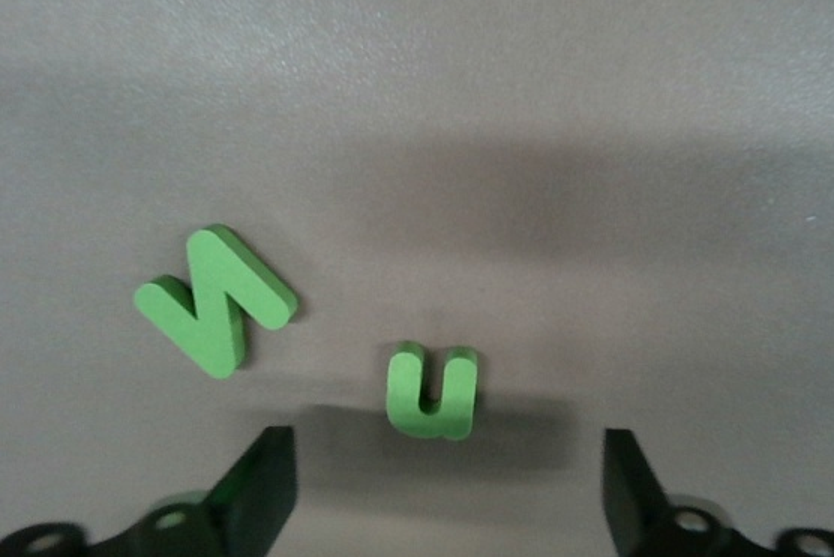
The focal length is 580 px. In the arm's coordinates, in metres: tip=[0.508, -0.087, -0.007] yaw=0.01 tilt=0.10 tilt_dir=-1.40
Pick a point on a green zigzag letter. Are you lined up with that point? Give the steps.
Green zigzag letter: pixel (231, 278)
Spot straight below the gripper: (448, 461)
Gap right in the image: about -0.053 m
Gap up in the image: about 0.058 m
Image right, in the arm's axes = (cos(yaw), sin(yaw)) = (cos(0.01), sin(0.01)) = (1.000, 0.010)
Image up, in the arm's axes = (-sin(yaw), cos(yaw)) = (-0.010, 1.000)
Move = gap right * image right + gap up * image up = -0.053 * (1.000, 0.010) + 0.058 * (-0.010, 1.000) = (-0.054, 0.057) m
New position = tip + move = (0.508, -0.087) + (-0.054, 0.057) = (0.454, -0.030) m
Distance to move = sqrt((-0.054)^2 + 0.057^2) = 0.079 m
Lined up (within 0.02 m)? 0.079 >= 0.02, so no
